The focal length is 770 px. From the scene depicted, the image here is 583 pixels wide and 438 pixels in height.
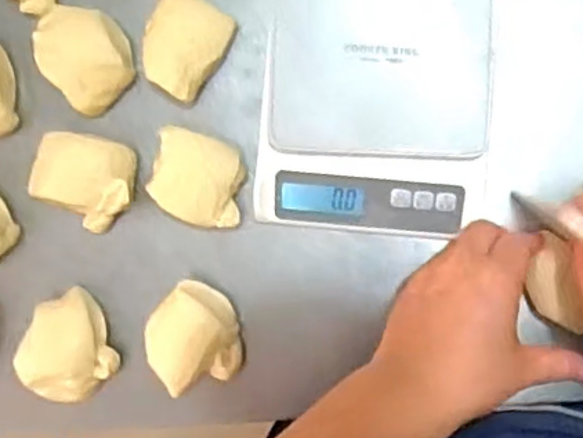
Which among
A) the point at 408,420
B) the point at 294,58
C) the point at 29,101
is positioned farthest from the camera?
the point at 29,101

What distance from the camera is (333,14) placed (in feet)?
1.533

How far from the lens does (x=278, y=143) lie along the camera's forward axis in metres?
0.489

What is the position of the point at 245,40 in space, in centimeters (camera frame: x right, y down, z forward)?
(-3.1, -12.1, 52.0)

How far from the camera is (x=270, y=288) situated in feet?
1.788

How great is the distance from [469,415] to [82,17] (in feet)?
1.106

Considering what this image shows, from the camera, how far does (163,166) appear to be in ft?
1.642

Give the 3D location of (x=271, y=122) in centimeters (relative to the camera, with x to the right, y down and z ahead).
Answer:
(-1.2, -6.1, 48.7)

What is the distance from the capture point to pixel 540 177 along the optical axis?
0.502 metres

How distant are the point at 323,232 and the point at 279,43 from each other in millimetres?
128

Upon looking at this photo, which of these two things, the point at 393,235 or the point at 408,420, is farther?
the point at 393,235

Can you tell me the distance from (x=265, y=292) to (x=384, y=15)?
20.8 centimetres

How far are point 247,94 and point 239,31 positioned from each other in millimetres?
44

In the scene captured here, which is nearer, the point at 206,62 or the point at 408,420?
the point at 408,420

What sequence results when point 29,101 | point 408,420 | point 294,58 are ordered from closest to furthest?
point 408,420, point 294,58, point 29,101

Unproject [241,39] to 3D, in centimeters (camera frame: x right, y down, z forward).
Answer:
(-3.4, -12.2, 51.9)

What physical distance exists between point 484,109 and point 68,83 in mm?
265

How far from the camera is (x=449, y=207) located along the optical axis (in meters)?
0.491

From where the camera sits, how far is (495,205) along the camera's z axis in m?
0.503

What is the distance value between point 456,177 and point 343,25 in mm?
120

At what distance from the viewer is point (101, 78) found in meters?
0.498

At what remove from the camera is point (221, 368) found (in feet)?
1.686
